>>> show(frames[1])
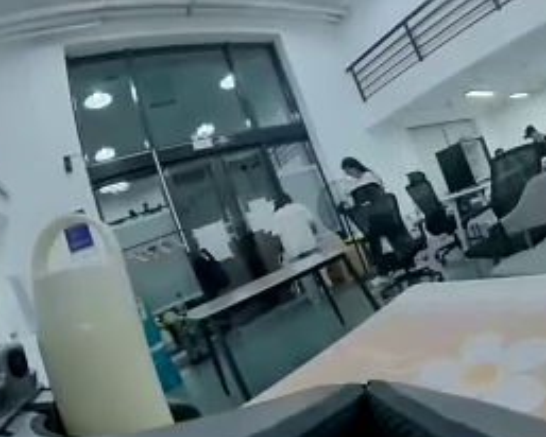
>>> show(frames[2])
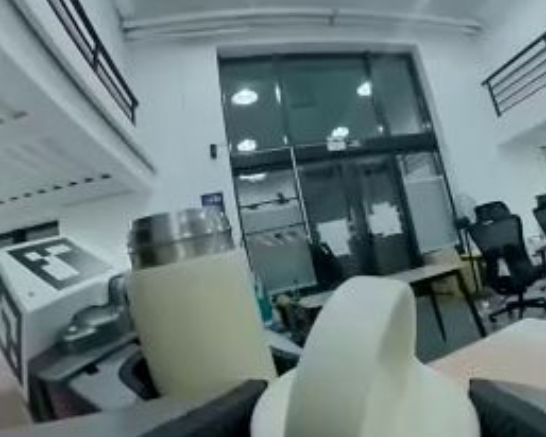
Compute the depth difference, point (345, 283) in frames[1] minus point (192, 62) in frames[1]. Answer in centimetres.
-72 cm.

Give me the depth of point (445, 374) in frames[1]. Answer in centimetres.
35 cm.

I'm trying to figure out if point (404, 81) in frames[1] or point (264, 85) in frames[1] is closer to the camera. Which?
Point (404, 81) in frames[1].

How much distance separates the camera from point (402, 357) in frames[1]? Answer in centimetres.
45 cm.

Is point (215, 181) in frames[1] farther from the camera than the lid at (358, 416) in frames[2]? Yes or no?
Yes.

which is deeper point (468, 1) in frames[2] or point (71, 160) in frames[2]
Point (468, 1) in frames[2].

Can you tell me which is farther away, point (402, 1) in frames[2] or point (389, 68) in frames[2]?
Point (389, 68) in frames[2].

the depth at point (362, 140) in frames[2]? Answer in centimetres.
500 cm.

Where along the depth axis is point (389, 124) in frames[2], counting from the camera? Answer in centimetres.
516 cm.

